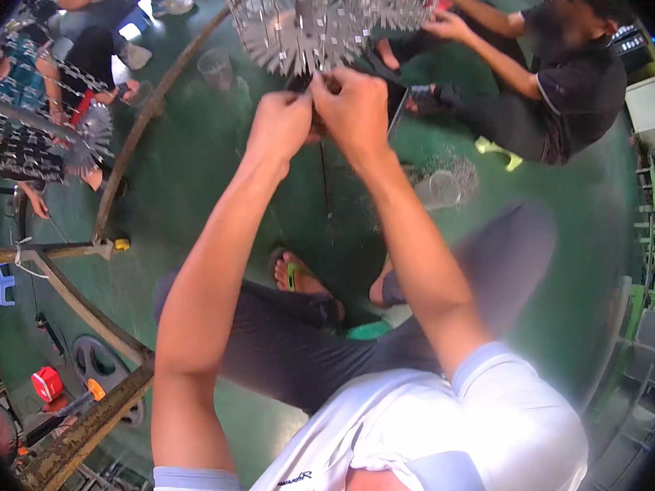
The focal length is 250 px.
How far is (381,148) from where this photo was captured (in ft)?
0.89

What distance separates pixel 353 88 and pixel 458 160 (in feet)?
2.34

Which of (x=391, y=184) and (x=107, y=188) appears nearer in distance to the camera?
(x=391, y=184)

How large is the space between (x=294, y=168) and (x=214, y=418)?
0.68 meters

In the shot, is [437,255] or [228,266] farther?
[437,255]

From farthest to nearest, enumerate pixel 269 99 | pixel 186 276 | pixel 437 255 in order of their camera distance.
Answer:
pixel 437 255
pixel 269 99
pixel 186 276

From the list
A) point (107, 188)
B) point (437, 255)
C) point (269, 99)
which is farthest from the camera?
point (107, 188)

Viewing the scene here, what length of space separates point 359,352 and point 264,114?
1.408ft

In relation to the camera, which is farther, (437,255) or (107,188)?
(107,188)

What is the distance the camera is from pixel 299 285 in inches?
27.15

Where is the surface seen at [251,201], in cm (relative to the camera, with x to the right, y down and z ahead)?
(-7.2, -4.2, 23.1)

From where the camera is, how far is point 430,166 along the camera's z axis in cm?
76.8

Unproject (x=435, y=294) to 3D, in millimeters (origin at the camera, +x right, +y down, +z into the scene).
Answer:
(135, 62, 292)

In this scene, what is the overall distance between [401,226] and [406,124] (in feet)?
2.13

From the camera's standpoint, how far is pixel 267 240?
73.1 cm

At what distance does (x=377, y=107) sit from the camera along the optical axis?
0.24m

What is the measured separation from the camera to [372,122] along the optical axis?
0.25 meters

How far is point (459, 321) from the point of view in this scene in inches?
10.54

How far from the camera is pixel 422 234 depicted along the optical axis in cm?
28.7

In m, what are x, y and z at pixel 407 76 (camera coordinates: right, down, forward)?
(0.283, -0.592, 0.706)

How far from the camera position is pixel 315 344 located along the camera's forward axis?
1.422ft

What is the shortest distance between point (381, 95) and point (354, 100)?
3.3 centimetres

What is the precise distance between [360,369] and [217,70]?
2.932 feet
